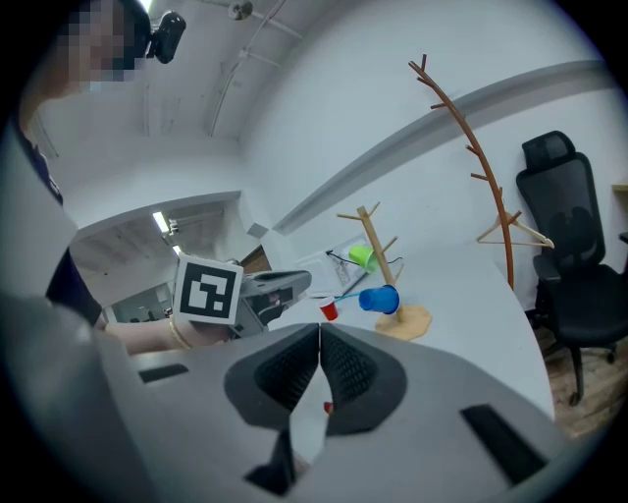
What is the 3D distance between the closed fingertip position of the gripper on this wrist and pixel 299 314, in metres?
0.68

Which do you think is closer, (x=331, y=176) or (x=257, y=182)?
(x=331, y=176)

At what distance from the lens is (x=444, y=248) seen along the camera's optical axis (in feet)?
2.35

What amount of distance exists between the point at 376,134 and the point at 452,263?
2.777 feet

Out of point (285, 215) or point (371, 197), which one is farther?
point (285, 215)

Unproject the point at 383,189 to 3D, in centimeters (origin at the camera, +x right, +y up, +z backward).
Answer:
(44.7, 43.2, -97.6)

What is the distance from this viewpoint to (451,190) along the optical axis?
2.240 ft

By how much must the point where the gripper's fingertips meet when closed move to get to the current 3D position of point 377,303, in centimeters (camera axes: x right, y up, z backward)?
(13.0, -6.4, -19.5)

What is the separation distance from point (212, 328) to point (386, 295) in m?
0.33

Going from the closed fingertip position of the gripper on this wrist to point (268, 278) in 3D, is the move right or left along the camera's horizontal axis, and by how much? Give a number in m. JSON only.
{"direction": "left", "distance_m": 0.085}

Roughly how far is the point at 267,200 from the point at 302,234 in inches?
24.78

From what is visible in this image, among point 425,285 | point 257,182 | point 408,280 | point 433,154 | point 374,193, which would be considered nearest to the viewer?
point 425,285

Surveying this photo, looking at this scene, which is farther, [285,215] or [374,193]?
[285,215]

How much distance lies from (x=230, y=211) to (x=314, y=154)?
2670 millimetres

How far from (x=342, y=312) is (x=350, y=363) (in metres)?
0.55

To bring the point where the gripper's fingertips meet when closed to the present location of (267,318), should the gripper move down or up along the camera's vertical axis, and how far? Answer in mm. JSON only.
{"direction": "down", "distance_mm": 40}

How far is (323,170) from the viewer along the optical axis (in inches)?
43.18

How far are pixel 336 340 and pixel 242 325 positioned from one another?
120 mm

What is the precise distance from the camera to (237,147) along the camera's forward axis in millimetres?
1840

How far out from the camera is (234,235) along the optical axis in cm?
310.7

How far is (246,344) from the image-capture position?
0.07 meters

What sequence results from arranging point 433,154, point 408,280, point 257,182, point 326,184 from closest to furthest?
point 408,280
point 433,154
point 326,184
point 257,182

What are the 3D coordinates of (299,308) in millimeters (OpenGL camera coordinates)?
(-118, -338, -807)

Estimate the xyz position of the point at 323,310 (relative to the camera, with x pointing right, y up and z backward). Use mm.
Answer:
(10, -238, -550)

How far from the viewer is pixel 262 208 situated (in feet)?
6.03

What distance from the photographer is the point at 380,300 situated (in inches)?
11.98

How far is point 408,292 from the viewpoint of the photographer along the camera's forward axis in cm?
49.7
